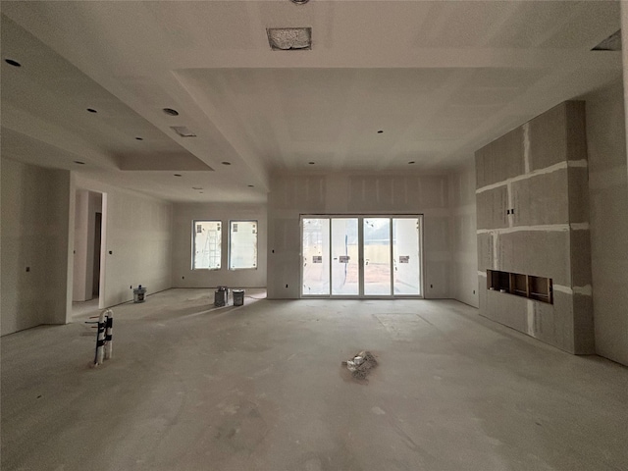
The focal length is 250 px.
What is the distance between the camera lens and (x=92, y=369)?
2.91m

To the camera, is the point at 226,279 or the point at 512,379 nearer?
the point at 512,379

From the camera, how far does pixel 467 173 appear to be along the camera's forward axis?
595cm

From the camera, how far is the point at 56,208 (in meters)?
4.68

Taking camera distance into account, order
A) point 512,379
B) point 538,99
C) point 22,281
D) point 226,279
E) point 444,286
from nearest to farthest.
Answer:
1. point 512,379
2. point 538,99
3. point 22,281
4. point 444,286
5. point 226,279

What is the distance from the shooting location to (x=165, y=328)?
173 inches

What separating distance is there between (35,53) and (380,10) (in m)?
2.99

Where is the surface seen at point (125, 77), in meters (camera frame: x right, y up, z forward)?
(-1.61, 1.35, 2.17)

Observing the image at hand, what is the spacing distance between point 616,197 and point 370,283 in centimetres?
460

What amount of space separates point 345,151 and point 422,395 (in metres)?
4.17

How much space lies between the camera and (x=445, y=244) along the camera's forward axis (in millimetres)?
6672

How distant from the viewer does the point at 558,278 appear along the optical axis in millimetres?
3432

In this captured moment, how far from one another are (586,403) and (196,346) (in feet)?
14.0

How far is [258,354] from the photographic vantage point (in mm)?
3295

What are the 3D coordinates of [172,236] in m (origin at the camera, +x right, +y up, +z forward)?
(-4.94, -0.05, 8.86)

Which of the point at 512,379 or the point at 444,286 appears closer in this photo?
the point at 512,379

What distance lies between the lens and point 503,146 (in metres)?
4.36

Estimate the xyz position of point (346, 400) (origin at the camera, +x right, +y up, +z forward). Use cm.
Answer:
(30, -150, 231)

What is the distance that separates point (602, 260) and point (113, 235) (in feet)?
29.2

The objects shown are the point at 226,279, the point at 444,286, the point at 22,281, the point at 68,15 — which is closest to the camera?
the point at 68,15

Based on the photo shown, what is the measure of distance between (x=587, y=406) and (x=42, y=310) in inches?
302

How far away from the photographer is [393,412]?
214cm

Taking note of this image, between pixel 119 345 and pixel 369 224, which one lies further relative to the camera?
pixel 369 224
